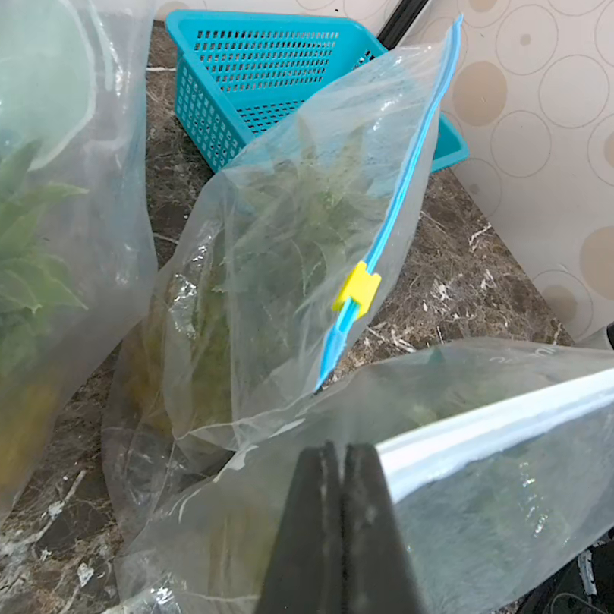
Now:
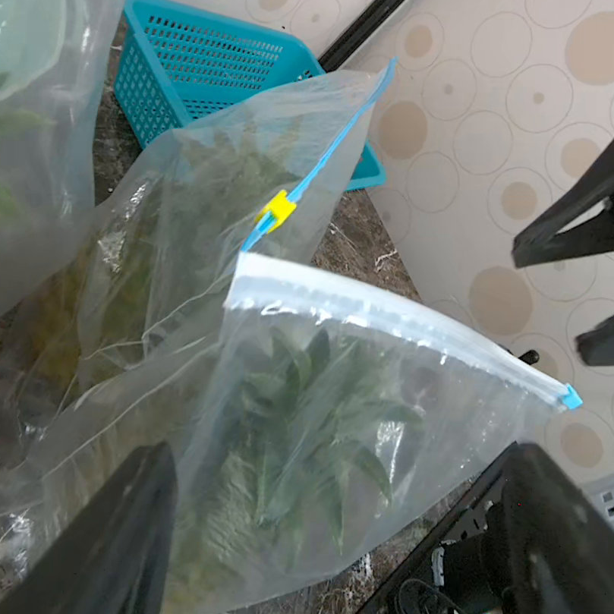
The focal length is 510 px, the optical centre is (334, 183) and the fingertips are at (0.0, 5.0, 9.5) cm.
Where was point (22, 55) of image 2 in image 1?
[54, 113]
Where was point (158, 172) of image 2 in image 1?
[217, 222]
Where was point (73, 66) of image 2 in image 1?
[112, 113]
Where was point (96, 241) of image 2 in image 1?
[167, 300]
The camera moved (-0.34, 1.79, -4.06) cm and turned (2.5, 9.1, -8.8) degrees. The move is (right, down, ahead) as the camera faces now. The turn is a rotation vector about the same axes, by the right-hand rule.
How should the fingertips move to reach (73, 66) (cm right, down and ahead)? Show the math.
Match in image 1: (112, 113)
Lens distortion: small
With the camera's turn undone = (112, 113) rotated by (-2.5, -9.1, 8.8) degrees = (23, 88)
Disparity in x = 23 - 73 = -50 px
Pixels from centre = 23 - 334 = -311 px
Depth = (focal length * move right - pixels from centre * move ahead) / disparity = (510 * (-0.34) - (-311) * (-4.06)) / (-50) = (-173.4 - 1262.66) / (-50) = -1436.06 / (-50) = 28.7 cm
Right of the camera ~ -14.7 cm
Down from the camera ~ -6.2 cm
Offset = (right, down, depth) - fingertips = (-14.7, -6.2, 28.7) - (0.0, 5.0, 9.5) = (-14.7, -11.2, 19.2) cm
Between the fingers? no
